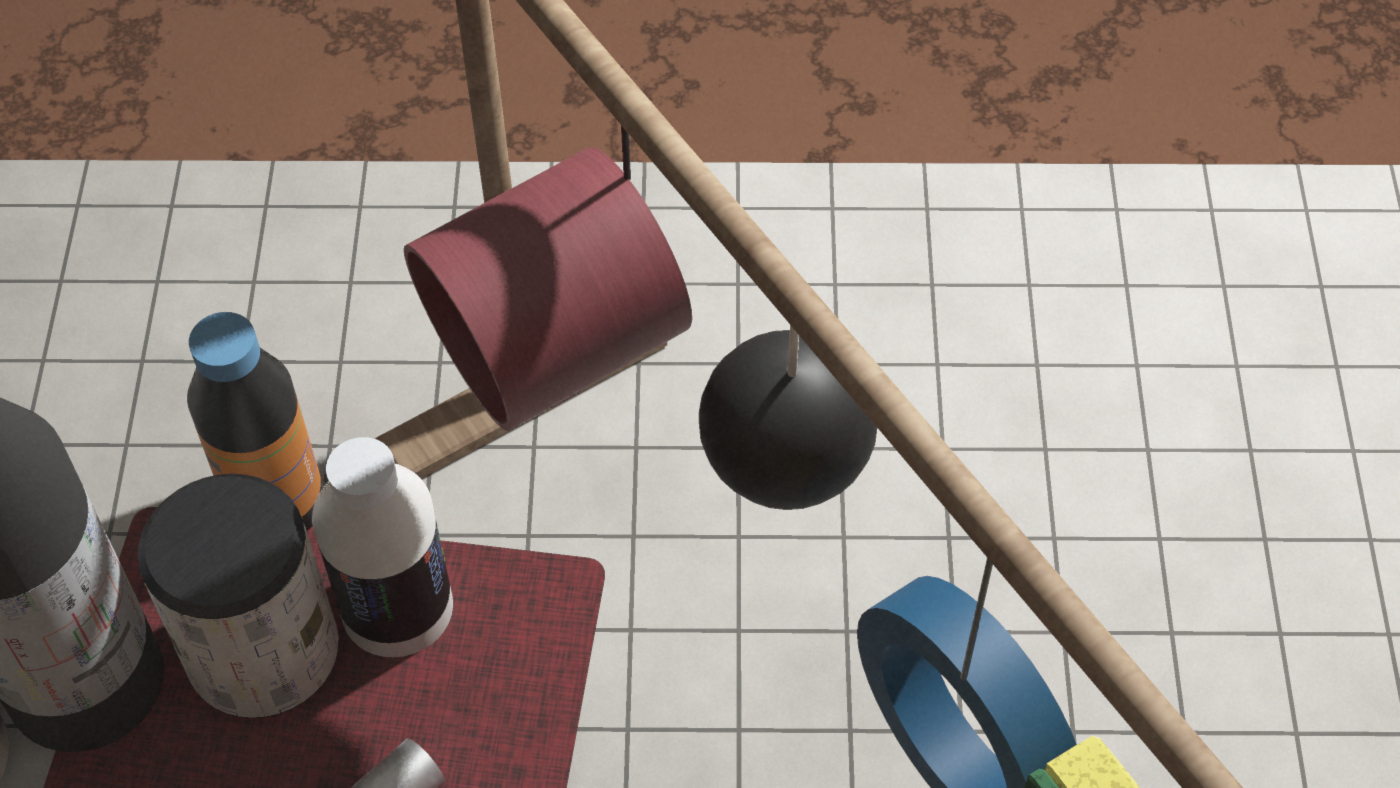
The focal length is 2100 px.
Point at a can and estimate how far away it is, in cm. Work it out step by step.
Location: (240, 594)
Endpoints: (163, 621), (318, 570)
Span in pixels = sqrt((318 - 163)^2 + (621 - 570)^2) = 163 px
True span ≈ 7.1 cm
Depth = focal length * true span / span in pixels = 2100 * 7.1 / 163 = 91.5 cm
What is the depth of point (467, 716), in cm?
100.5
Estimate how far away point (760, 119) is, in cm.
218.8
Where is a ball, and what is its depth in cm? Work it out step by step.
Location: (782, 426)
Endpoints: (720, 361), (834, 496)
Span in pixels = sqrt((834 - 720)^2 + (496 - 361)^2) = 177 px
True span ≈ 6.4 cm
Depth = focal length * true span / span in pixels = 2100 * 6.4 / 177 = 75.9 cm
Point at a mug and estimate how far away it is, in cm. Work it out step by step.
Location: (550, 286)
Endpoints: (502, 193), (600, 378)
Span in pixels = sqrt((600 - 502)^2 + (378 - 193)^2) = 209 px
True span ≈ 8.1 cm
Depth = focal length * true span / span in pixels = 2100 * 8.1 / 209 = 81.4 cm
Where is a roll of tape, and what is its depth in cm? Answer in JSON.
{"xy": [986, 689], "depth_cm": 74.6}
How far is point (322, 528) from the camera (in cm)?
95.0
